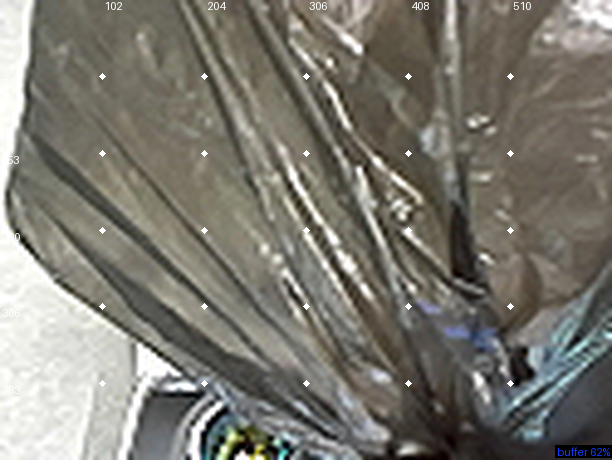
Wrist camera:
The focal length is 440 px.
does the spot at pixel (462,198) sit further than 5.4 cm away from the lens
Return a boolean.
True
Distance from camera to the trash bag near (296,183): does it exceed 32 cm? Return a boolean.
False
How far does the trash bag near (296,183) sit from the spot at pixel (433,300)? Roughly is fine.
Approx. 5 cm.
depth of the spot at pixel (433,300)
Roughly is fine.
Approx. 12 cm.
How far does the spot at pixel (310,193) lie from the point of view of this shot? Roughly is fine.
Approx. 13 cm.
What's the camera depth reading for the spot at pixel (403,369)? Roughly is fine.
Approx. 12 cm.
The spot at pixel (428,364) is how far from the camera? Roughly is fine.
Approx. 12 cm.
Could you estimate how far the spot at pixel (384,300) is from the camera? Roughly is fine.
Approx. 12 cm.
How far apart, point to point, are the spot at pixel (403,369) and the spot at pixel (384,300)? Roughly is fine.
Approx. 2 cm.
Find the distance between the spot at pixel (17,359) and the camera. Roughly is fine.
Approx. 48 cm.
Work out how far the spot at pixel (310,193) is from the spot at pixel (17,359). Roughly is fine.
Approx. 48 cm.
